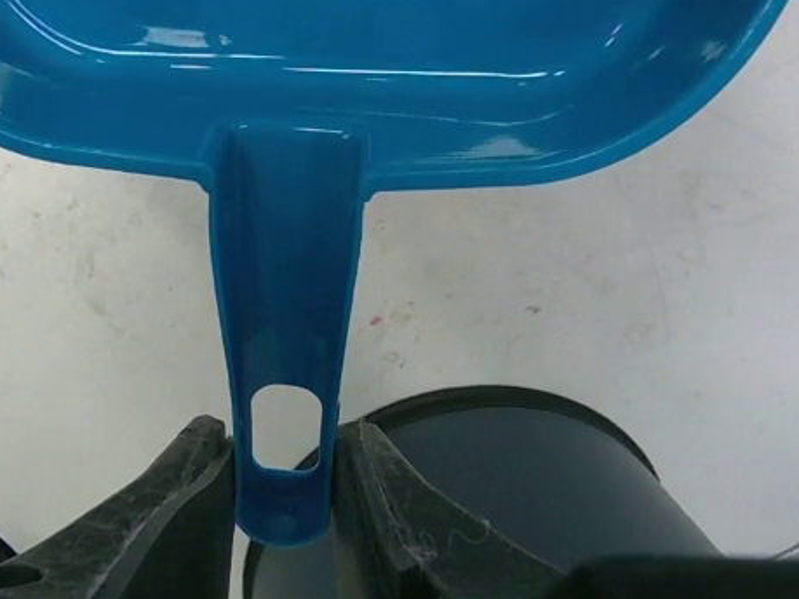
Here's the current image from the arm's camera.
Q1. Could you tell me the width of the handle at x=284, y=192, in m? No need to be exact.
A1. Approximately 0.02 meters.

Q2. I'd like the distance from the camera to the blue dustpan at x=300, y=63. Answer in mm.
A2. That's 111 millimeters.

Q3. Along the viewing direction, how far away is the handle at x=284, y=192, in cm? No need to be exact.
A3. Maybe 11 centimeters.

